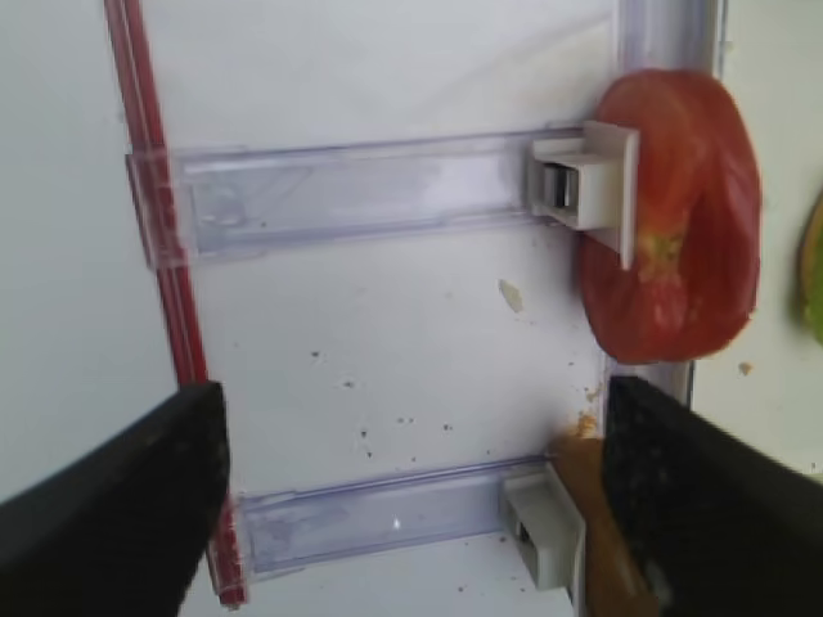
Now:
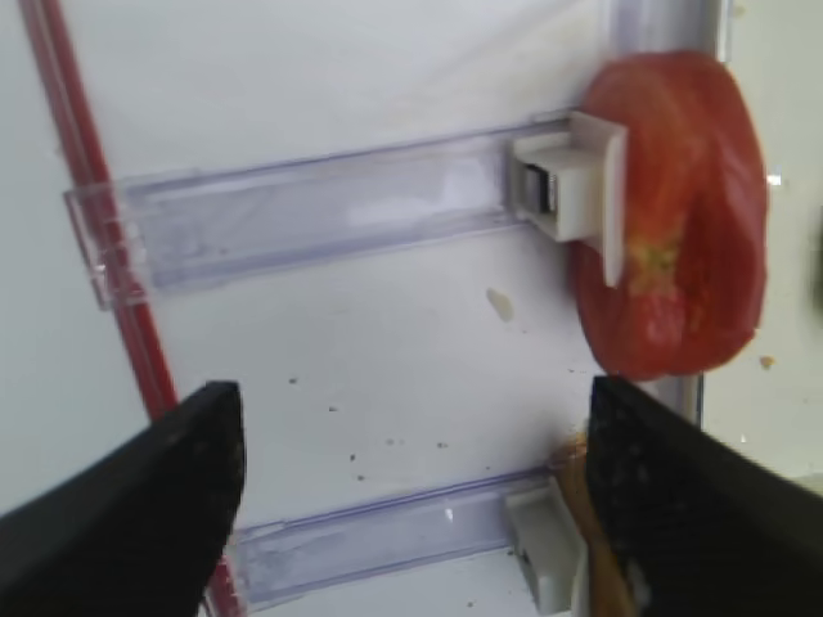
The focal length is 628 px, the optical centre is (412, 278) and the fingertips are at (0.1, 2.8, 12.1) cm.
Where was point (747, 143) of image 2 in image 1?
[744, 149]
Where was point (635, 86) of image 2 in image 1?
[647, 94]
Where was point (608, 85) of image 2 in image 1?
[621, 94]
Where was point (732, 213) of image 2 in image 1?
[731, 209]
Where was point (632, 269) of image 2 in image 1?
[641, 258]
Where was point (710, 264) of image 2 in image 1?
[709, 256]
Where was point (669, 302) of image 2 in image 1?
[673, 289]
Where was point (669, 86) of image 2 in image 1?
[676, 95]
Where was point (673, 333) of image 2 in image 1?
[676, 317]
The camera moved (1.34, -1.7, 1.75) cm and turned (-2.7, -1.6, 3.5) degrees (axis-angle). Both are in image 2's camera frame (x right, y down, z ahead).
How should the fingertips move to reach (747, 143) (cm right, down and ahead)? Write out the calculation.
Match in image 1: (744, 149)
Lens distortion: small
Without the rotation = (744, 149) rotated by (2.7, 1.6, -3.5) degrees = (761, 94)
Parallax in y = 94 - 143 = -49 px
Pixels from centre = 94 - 278 = -184 px
Depth = (focal length * move down - pixels from centre * move ahead) / parallax = (628 * (-1.7) - (-184) * 1.75) / (-49) = (-1067.6 - (-322)) / (-49) = -745.6 / (-49) = 15.2 cm
Right of the camera = (x - centre x) * depth / focal length = (747 - 412) * 15.2 / 628 = 8.1 cm
Down from the camera = (y - centre y) * depth / focal length = (143 - 278) * 15.2 / 628 = -3.3 cm
From the fingertips = (right, down, depth) - fingertips = (8.1, -3.3, 15.2) - (0.1, 2.8, 12.1) = (8.0, -6.1, 3.1) cm
Would closing now pinch that exact spot? no
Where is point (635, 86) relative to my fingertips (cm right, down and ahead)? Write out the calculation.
Match in image 1: (647, 94)
Lens distortion: small
Without the rotation = (647, 94) rotated by (2.7, 1.6, -3.5) degrees = (658, 44)
Parallax in y = 44 - 86 = -42 px
Pixels from centre = 44 - 278 = -234 px
Depth = (focal length * move down - pixels from centre * move ahead) / parallax = (628 * (-1.7) - (-234) * 1.75) / (-42) = (-1067.6 - (-409.5)) / (-42) = -658.1 / (-42) = 15.7 cm
Right of the camera = (x - centre x) * depth / focal length = (635 - 412) * 15.7 / 628 = 5.6 cm
Down from the camera = (y - centre y) * depth / focal length = (86 - 278) * 15.7 / 628 = -4.8 cm
From the fingertips = (right, down, depth) - fingertips = (5.6, -4.8, 15.7) - (0.1, 2.8, 12.1) = (5.5, -7.6, 3.6) cm
Would closing now pinch that exact spot? no
